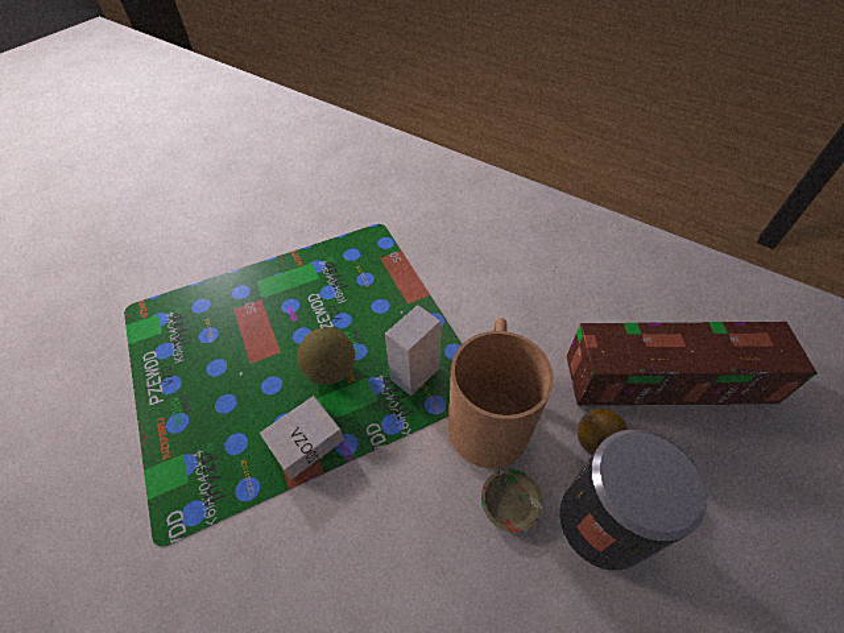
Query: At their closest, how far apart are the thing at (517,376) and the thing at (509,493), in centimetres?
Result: 0.5
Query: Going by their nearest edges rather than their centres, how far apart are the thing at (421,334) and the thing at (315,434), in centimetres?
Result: 7.3
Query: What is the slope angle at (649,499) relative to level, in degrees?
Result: 0
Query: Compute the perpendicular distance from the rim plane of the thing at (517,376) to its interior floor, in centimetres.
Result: 9.8
